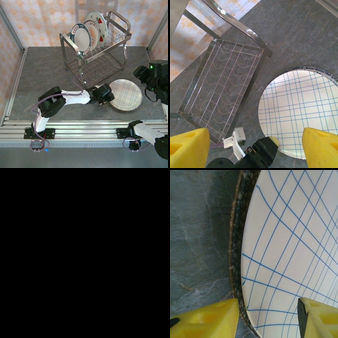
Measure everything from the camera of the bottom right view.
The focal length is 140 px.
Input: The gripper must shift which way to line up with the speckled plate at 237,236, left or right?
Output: My answer: left.
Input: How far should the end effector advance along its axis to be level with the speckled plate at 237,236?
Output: 0.013 meters more.
